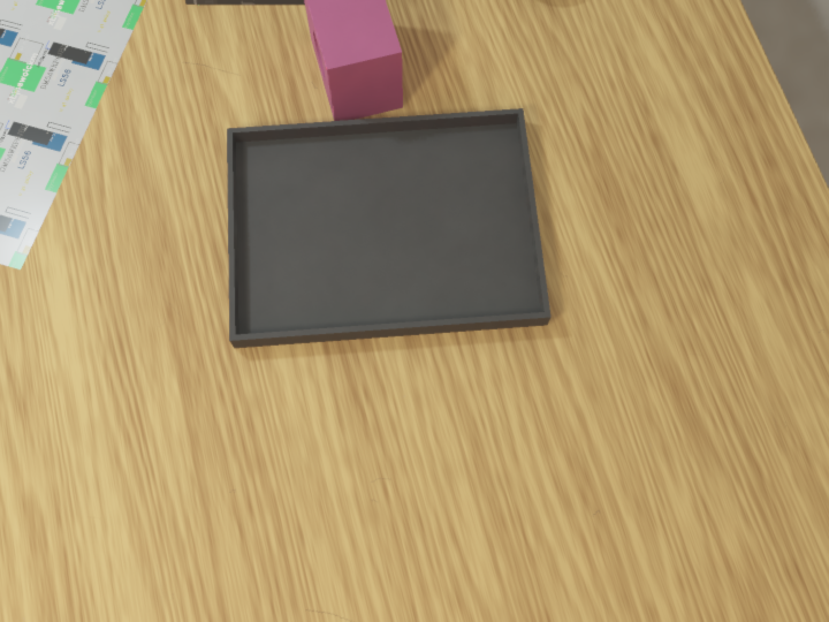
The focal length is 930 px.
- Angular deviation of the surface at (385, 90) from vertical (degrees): 0
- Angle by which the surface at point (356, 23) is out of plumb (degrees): 90
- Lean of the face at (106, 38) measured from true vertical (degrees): 90
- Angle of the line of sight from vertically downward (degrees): 19
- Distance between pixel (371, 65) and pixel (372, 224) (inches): 4
